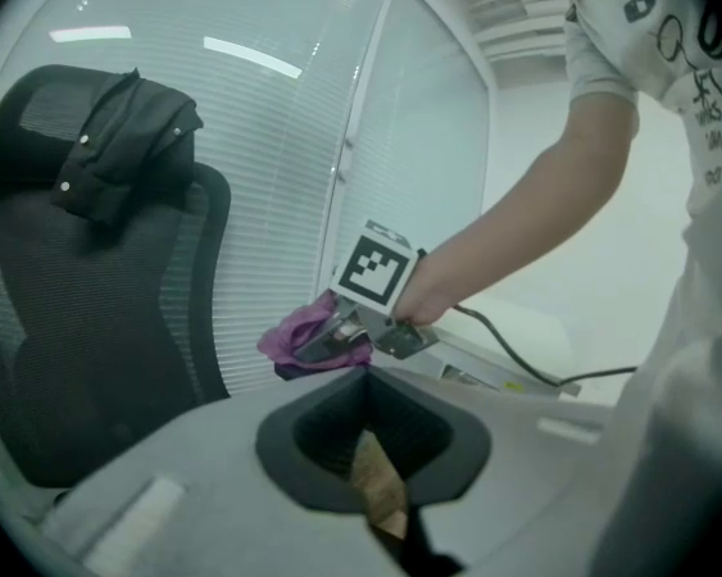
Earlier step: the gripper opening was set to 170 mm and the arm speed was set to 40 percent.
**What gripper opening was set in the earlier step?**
170 mm

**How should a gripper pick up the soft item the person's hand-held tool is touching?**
Pinch a raised fold of the fabric gently and lift it slowly so it doesn't slip out.

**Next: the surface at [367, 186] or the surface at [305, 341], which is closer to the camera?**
the surface at [305, 341]

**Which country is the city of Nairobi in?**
Nairobi is in Kenya.

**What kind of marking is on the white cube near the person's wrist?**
It has a black-and-white square marker pattern, like a fiducial tag.

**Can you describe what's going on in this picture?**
A person in a white printed shirt uses a hand-held gripper on a purple cloth, with a black mesh office chair and a glass partition with blinds behind.

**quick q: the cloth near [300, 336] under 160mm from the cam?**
no

